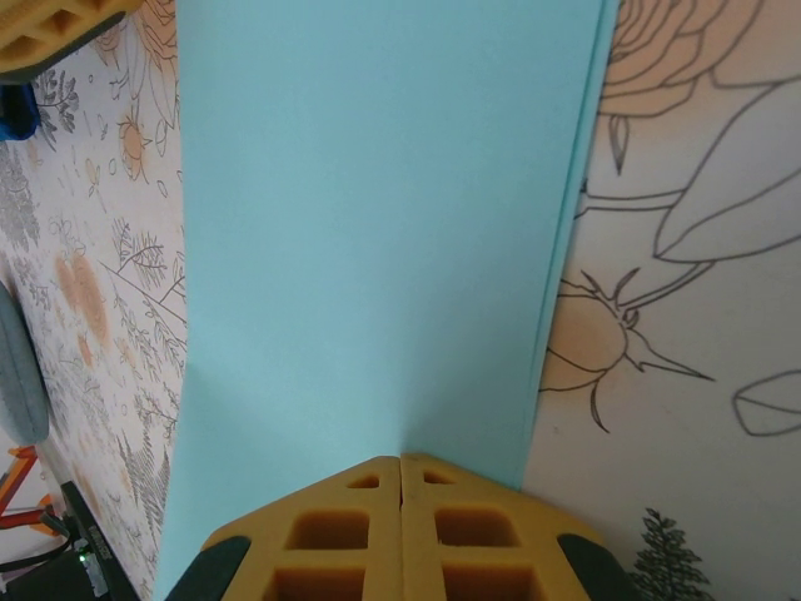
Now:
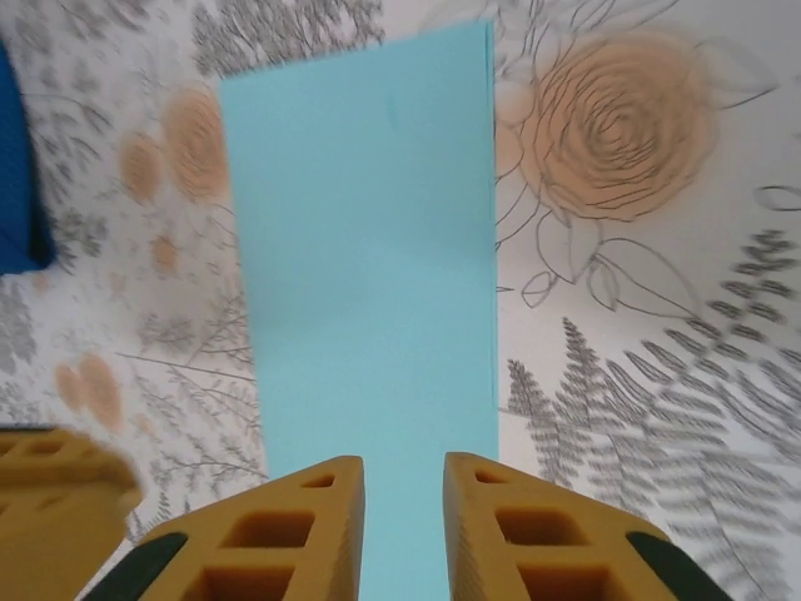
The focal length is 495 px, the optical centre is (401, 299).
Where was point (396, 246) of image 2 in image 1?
[455, 208]
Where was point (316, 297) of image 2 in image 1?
[309, 263]
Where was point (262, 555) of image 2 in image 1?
on the gripper
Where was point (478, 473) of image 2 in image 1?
on the gripper
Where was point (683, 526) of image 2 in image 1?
out of view
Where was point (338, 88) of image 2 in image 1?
out of view
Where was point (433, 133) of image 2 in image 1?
out of view
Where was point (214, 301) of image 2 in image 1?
[185, 227]
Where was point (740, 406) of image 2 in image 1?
out of view
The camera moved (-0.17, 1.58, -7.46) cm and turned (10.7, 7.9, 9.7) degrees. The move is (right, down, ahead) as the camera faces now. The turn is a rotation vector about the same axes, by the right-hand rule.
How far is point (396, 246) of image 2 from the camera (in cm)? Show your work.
Same point in image 1: (455, 208)
Lens distortion: small
Corrected for the turn = (455, 208) rotated by (-10.7, -7.9, -9.7) degrees = (378, 299)
Parallax in y = 299 - 246 = 53 px
Pixels from centre = 299 - 299 = 0 px
Depth = (focal length · move down - pixels from centre · move ahead) / parallax = (495 · 1.58 - 0 · (-7.46)) / 53 = (782.1 - 0) / 53 = 782.1 / 53 = 14.8 cm
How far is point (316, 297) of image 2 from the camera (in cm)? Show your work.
Same point in image 1: (309, 263)
Lens distortion: small
Corrected for the turn = (309, 263) rotated by (-10.7, -7.9, -9.7) degrees = (238, 379)
Parallax in y = 379 - 297 = 82 px
Pixels from centre = 379 - 299 = 80 px
Depth = (focal length · move down - pixels from centre · move ahead) / parallax = (495 · 1.58 - 80 · (-7.46)) / 82 = (782.1 - (-596.8)) / 82 = 1378.9 / 82 = 16.8 cm
